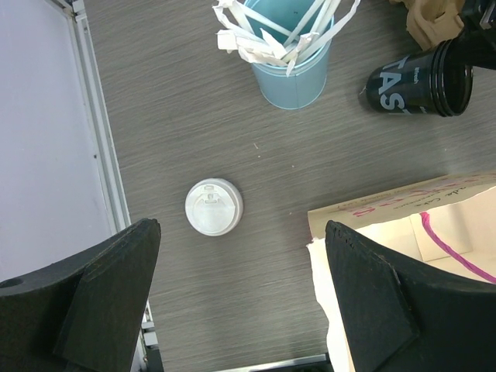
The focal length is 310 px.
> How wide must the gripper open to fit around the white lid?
8.7 cm
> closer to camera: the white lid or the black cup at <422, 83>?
The black cup
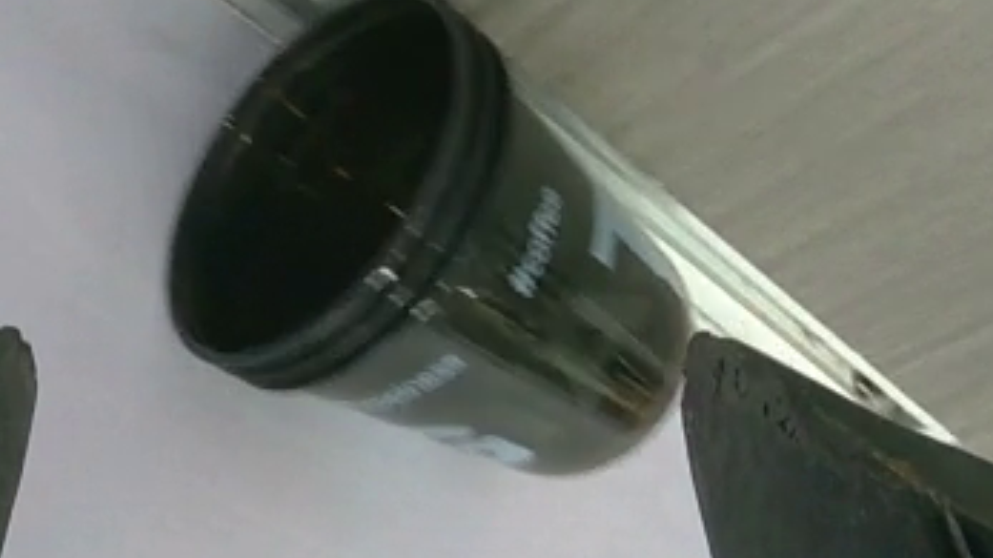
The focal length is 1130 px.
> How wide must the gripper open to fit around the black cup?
7.6 cm
